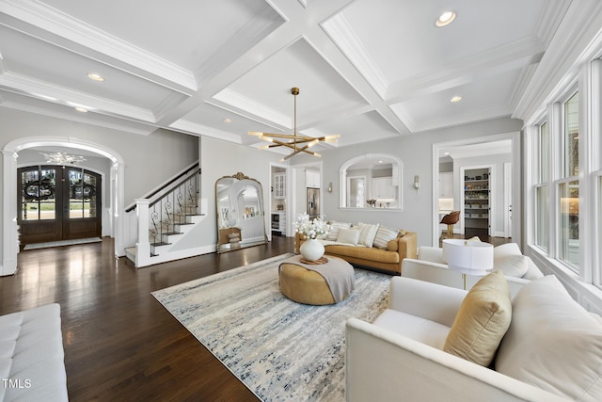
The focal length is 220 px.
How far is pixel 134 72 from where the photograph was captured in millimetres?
2664

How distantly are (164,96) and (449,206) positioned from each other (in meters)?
8.85

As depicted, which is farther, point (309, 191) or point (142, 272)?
point (309, 191)

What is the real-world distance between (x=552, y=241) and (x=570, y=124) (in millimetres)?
1313

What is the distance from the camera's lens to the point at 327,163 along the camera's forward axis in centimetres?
652

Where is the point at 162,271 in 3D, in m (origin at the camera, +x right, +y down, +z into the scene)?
(-2.49, 1.27, 4.02)

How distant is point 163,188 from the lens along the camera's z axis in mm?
5641

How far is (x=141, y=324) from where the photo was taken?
2.34m

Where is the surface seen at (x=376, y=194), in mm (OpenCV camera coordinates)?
(3242, -282, 9586)

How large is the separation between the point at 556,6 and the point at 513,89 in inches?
68.1

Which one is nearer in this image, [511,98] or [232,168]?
[511,98]

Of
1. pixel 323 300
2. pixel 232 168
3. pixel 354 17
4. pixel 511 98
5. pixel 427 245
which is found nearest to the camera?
pixel 354 17

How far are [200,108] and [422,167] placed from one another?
4.69 meters

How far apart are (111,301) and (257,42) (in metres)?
3.50

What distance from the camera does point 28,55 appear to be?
2561 mm

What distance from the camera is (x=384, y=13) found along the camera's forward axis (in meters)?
2.02

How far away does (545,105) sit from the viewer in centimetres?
273

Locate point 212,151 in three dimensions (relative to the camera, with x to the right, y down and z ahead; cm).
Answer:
(-218, -122, 548)

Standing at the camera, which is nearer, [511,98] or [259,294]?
[259,294]

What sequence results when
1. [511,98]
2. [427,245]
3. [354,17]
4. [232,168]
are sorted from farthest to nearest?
[232,168], [427,245], [511,98], [354,17]

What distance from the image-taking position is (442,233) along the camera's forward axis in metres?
8.30

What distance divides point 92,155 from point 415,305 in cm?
966

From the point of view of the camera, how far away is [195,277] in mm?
3707
